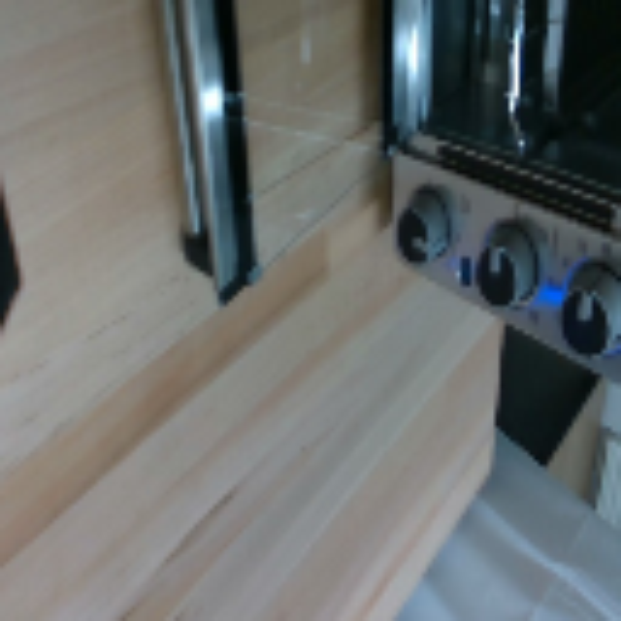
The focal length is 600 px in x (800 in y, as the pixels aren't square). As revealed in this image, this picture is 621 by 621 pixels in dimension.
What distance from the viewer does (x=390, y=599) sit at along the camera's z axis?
683mm

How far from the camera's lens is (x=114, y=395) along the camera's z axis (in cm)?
34.1

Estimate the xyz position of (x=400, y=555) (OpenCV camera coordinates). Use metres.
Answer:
(0.100, 0.208, 0.677)

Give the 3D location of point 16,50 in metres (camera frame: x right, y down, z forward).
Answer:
(-0.128, -0.084, 0.263)

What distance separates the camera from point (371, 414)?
1.831ft

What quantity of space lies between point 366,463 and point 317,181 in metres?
0.243

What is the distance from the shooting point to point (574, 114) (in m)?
0.420

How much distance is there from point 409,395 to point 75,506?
35.5 cm

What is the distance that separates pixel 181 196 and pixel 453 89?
23.3cm

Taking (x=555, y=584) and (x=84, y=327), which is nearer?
(x=84, y=327)

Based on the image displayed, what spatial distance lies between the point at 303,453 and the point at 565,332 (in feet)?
0.716

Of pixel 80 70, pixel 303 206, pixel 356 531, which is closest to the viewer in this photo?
pixel 80 70

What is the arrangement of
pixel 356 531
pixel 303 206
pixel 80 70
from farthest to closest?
pixel 356 531
pixel 303 206
pixel 80 70

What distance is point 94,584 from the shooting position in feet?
1.189

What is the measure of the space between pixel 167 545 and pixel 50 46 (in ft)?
0.801

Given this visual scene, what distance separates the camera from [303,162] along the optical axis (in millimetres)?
399

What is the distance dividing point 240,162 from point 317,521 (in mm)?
290

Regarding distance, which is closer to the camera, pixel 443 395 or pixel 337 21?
pixel 337 21

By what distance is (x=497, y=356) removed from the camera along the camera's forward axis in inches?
29.45

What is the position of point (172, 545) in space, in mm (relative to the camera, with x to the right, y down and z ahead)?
(-93, 119, 404)

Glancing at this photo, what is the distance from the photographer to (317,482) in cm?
51.8

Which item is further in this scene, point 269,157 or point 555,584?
point 555,584

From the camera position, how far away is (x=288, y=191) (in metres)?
0.395
